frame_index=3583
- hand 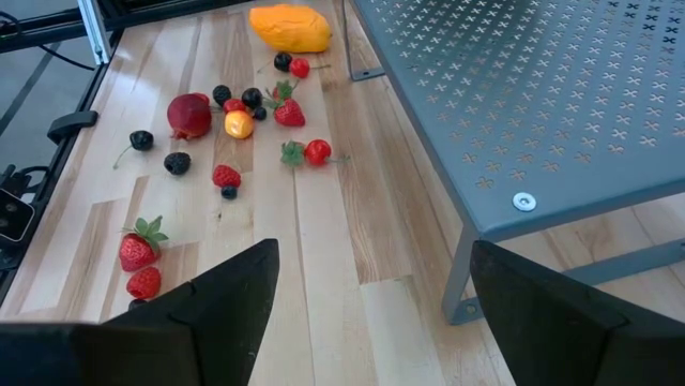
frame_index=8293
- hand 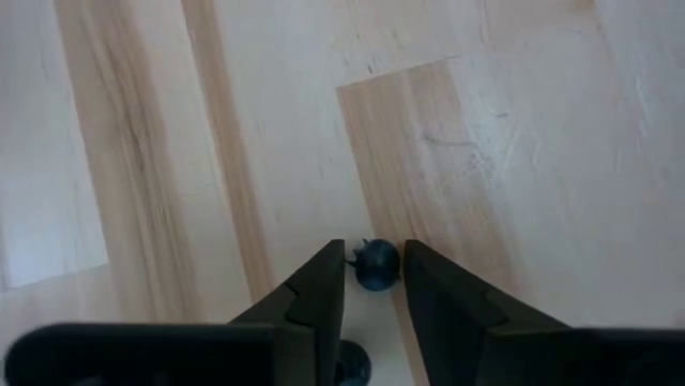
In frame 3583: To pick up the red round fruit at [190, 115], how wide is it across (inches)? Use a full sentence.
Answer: The red round fruit at [190, 115] is approximately 1.8 in in width.
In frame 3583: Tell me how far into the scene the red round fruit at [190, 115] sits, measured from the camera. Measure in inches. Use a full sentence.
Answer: The camera is separated from the red round fruit at [190, 115] by 15.1 in.
